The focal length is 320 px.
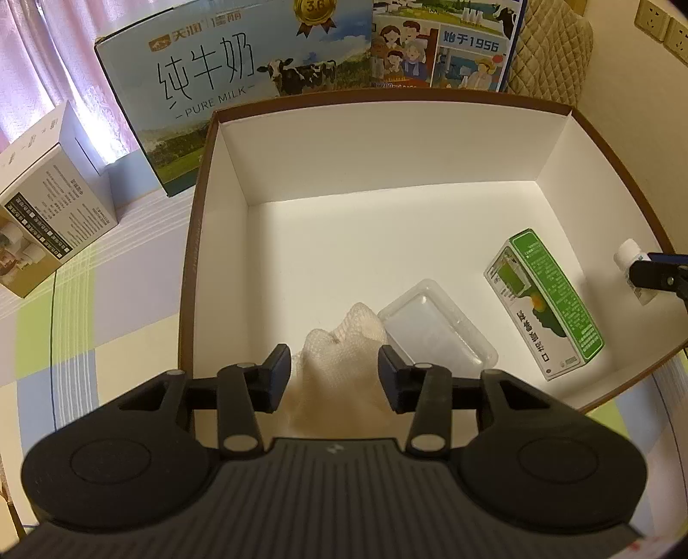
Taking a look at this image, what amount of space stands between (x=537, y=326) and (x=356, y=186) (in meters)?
0.21

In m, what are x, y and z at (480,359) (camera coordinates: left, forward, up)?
(-0.117, 0.232, -0.069)

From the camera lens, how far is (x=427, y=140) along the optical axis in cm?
26.6

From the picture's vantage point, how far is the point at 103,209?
0.933 ft

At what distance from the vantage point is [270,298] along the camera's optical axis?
26.6 centimetres

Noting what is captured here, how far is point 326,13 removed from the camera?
0.24m

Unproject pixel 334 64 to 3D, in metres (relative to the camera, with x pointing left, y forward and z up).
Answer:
(0.001, 0.301, 0.233)

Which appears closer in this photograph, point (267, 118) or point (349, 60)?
point (267, 118)

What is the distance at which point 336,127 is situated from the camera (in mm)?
245

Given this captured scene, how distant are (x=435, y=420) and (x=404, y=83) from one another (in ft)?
1.47

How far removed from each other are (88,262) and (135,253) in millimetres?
73

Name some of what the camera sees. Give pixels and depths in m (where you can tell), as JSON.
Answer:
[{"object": "small printed box", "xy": [47, 205]}, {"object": "open white box", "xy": [388, 145], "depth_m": 0.268}, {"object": "white gauze roll", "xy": [344, 365]}, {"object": "green carton", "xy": [545, 301], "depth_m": 0.199}, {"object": "checked tablecloth", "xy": [93, 309], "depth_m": 0.261}, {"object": "clear plastic tray", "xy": [434, 332]}]

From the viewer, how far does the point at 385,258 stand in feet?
0.93

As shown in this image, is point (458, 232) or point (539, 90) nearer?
point (458, 232)

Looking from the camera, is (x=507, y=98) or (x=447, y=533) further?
(x=507, y=98)

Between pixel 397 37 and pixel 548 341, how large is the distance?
0.39 metres

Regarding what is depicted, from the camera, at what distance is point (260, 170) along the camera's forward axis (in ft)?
0.90

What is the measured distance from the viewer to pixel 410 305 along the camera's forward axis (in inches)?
10.13
